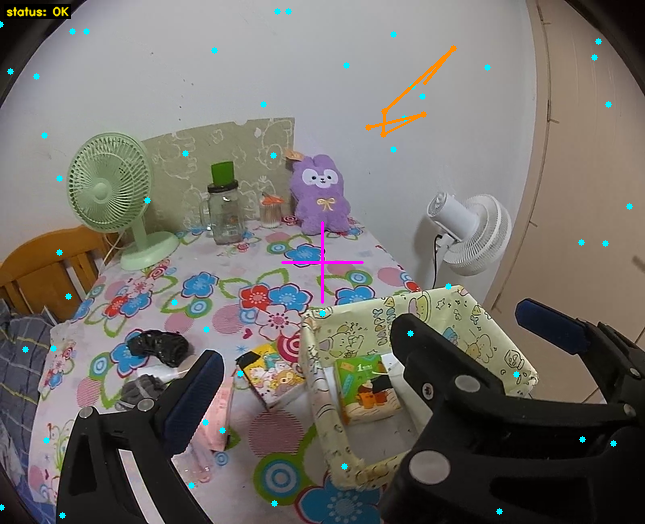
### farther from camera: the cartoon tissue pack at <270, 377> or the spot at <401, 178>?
The spot at <401, 178>.

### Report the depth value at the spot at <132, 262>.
18 in.

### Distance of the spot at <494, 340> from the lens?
8 in.

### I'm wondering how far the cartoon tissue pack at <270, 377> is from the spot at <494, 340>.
9 in.

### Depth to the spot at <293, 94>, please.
20 in.

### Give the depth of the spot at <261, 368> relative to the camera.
10 in.

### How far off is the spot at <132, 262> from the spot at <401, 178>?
31 in.

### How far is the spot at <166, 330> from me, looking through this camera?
13 in.

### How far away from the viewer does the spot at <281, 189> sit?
25 in.

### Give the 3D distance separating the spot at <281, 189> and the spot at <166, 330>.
19 in.

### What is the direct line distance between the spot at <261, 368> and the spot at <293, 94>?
25 in.

